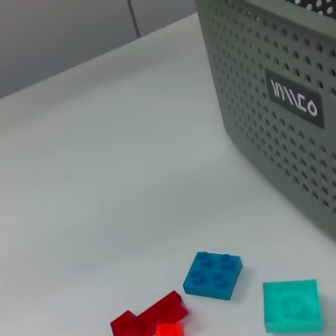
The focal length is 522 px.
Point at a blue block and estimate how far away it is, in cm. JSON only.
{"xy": [212, 274], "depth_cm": 34.4}
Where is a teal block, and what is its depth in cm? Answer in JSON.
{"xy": [292, 306], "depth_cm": 31.0}
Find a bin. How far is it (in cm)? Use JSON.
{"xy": [310, 129], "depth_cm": 30.1}
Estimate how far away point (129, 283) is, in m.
0.376
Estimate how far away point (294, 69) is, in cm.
28.7
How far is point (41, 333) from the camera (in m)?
0.365
